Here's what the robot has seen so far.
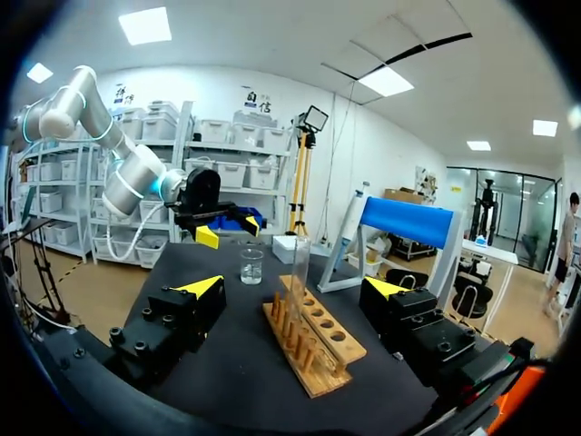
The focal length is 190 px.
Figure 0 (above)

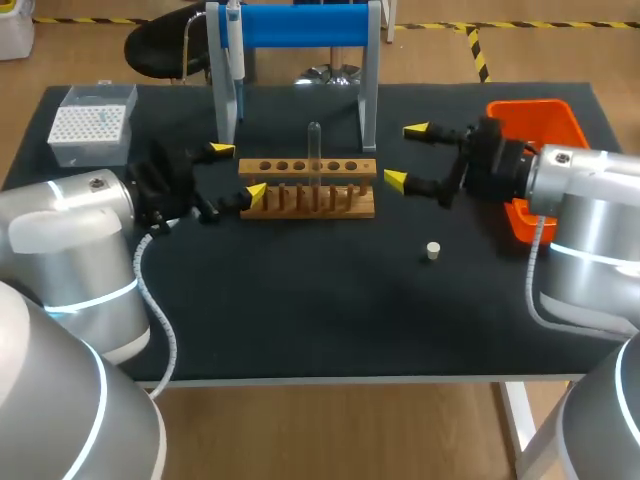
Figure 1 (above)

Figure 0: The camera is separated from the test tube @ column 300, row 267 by 0.8 feet.
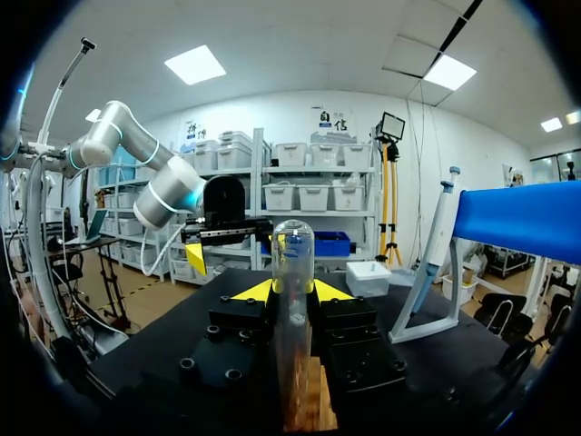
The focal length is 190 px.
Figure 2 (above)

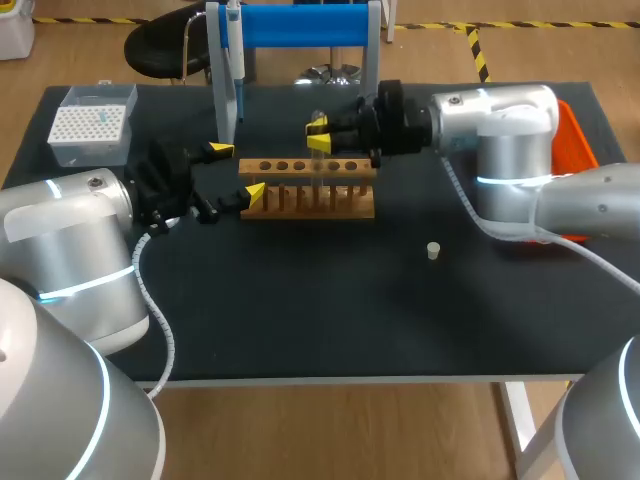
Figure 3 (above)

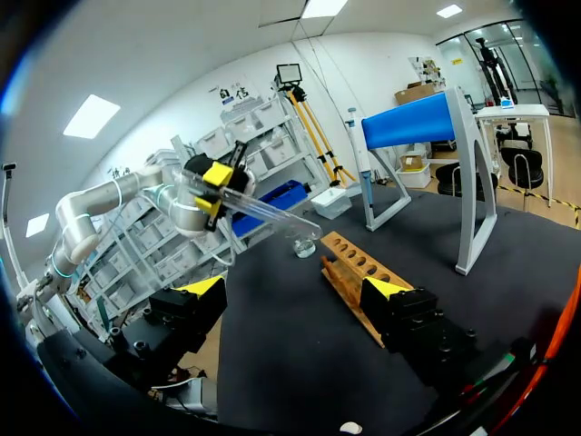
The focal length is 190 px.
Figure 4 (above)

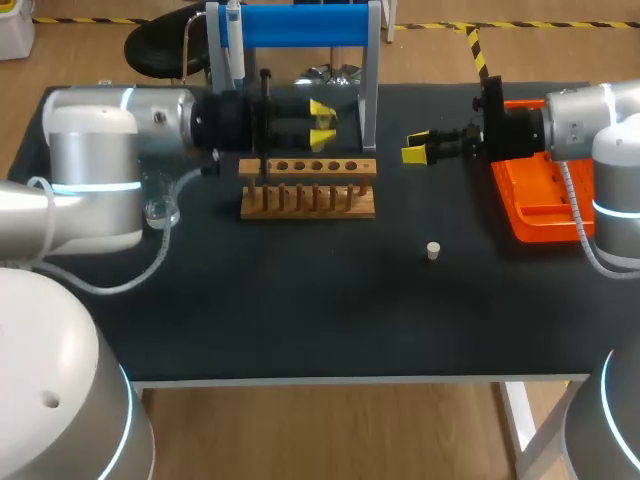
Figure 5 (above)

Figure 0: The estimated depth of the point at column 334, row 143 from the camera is 9.1 feet.
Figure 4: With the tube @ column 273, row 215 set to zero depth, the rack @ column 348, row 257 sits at 0.3 feet.
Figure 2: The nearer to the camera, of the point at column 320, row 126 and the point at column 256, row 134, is the point at column 256, row 134.
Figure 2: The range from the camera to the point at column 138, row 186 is 8.4 feet.
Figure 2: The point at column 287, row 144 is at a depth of 5.8 feet.
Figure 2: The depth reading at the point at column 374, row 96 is 7.2 feet.
